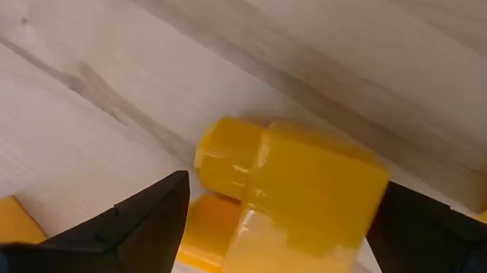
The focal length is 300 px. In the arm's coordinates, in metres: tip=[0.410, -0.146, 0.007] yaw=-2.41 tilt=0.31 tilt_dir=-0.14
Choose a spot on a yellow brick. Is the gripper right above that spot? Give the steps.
Yellow brick: at (296, 199)
Where the gripper would land: (275, 186)
Offset right in the image ≈ 0.009 m
Offset up in the image ≈ 0.003 m
Image right, in the arm's axes = (cos(yaw), sin(yaw)) = (cos(-2.41), sin(-2.41)) = (-0.744, -0.668)
Image up, in the arm's axes = (-sin(yaw), cos(yaw)) = (0.668, -0.744)
Move = offset right × image right + offset up × image up = 0.009 × (-0.744, -0.668) + 0.003 × (0.668, -0.744) = (-0.005, -0.008) m
New position = tip + move = (0.410, -0.146) + (-0.005, -0.008) = (0.405, -0.154) m
Length of the move = √((-0.005)² + (-0.008)²) = 0.009 m
Lined up (within 0.02 m)? 0.009 < 0.02, so yes
